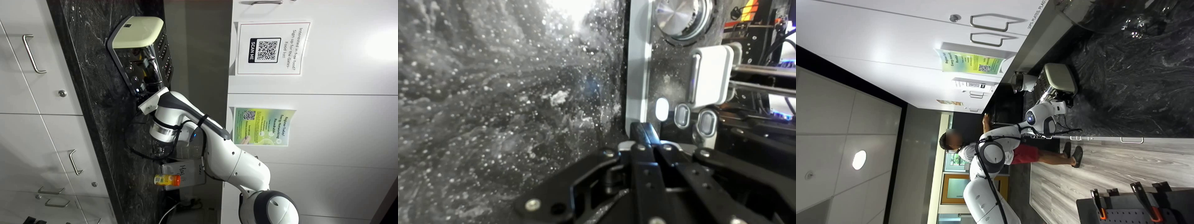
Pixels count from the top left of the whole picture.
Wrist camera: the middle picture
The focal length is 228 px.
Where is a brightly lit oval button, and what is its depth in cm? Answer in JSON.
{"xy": [662, 109], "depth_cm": 16.4}
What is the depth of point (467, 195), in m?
0.145
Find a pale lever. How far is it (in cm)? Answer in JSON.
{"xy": [712, 74], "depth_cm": 11.6}
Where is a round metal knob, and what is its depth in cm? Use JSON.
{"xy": [675, 16], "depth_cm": 13.0}
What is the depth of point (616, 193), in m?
0.124
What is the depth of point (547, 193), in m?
0.091
